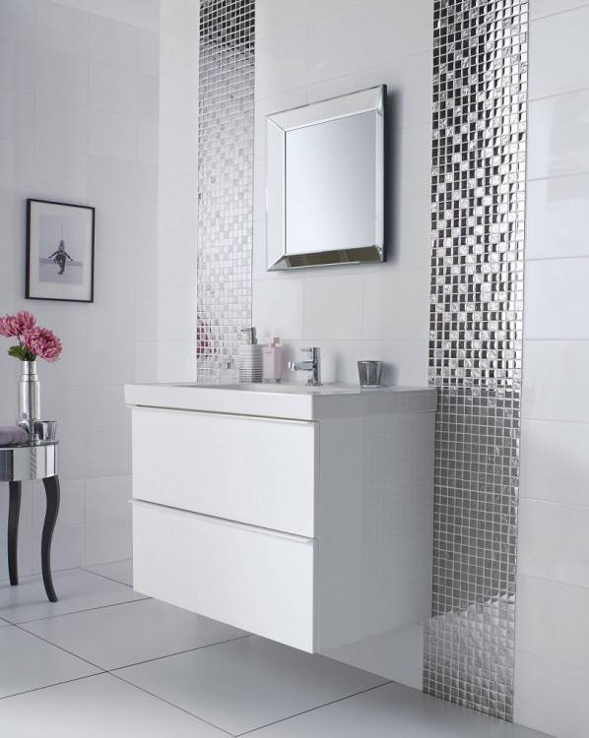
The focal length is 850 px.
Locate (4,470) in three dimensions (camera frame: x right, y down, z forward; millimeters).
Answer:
(-1128, 396, 3299)

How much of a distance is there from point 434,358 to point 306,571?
0.75 m

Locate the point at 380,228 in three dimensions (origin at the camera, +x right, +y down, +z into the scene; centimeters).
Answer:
(27, -43, 262)

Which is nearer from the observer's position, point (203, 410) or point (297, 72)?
point (203, 410)

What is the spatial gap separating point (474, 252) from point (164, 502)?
120 centimetres

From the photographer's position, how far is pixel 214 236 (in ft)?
10.8

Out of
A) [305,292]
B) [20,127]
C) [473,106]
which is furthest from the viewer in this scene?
[20,127]

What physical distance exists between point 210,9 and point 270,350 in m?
1.40

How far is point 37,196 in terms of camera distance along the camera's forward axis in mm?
3863

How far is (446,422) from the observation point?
249cm

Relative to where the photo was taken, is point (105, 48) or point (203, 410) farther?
point (105, 48)

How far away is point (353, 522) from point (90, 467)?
6.97 ft

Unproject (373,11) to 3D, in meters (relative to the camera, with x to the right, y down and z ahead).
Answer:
(0.25, -1.13, 2.69)

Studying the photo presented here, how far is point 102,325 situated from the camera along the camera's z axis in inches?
161

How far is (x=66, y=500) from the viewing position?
3.99 m

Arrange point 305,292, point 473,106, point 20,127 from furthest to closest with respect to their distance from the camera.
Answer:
point 20,127 → point 305,292 → point 473,106

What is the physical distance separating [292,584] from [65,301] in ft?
7.27

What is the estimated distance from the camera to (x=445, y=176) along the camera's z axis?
2.48m

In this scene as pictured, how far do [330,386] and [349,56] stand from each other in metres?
1.08

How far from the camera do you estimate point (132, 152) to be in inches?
165

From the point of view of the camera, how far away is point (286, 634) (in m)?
2.26

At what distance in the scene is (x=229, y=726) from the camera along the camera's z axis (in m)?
2.29
